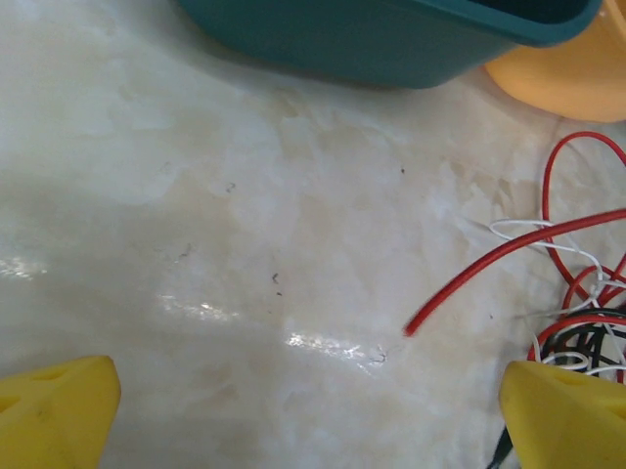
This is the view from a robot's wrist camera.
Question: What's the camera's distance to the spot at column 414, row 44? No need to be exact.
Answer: approx. 12 centimeters

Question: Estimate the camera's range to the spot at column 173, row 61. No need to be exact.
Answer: approx. 13 centimeters

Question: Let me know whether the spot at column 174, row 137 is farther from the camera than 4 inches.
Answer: yes

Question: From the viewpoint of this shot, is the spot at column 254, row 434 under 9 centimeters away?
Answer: no

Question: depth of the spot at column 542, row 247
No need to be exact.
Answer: approx. 22 centimeters

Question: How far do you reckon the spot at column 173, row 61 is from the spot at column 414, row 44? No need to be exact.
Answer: approx. 8 centimeters

